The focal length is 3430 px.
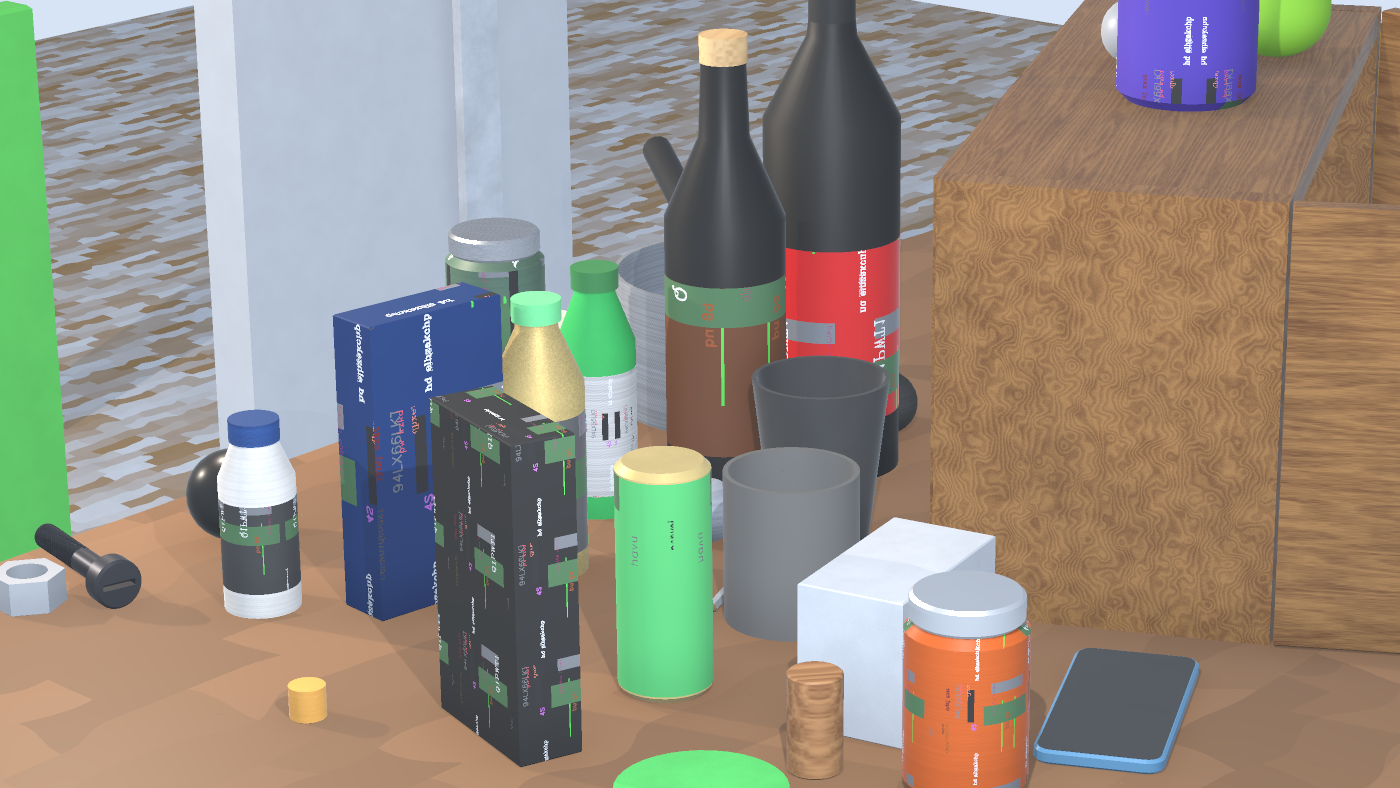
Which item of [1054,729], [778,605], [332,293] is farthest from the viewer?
[332,293]

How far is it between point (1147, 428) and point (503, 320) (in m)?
0.509

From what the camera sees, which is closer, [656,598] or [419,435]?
[656,598]

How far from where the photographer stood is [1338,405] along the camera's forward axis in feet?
6.216

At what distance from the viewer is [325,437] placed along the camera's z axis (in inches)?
173.74

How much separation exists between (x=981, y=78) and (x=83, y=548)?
503.6cm

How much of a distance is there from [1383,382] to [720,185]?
439 millimetres

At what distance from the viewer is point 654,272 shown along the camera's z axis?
7.895 feet

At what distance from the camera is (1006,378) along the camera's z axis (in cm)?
194.7

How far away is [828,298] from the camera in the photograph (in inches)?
85.57

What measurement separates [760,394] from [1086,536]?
229mm

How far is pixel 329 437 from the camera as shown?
441.8cm

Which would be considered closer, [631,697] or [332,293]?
[631,697]

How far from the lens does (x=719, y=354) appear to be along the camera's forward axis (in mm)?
2123

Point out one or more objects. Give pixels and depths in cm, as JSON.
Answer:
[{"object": "jar", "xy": [966, 682], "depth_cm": 172.9}, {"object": "mug", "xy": [783, 531], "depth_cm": 194.5}]

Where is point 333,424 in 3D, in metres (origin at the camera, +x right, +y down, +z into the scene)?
(-0.472, 0.039, 4.419)

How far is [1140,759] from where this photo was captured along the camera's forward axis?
1.791 meters

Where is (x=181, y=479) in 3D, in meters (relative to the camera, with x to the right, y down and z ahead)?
(-0.718, 0.118, 4.756)
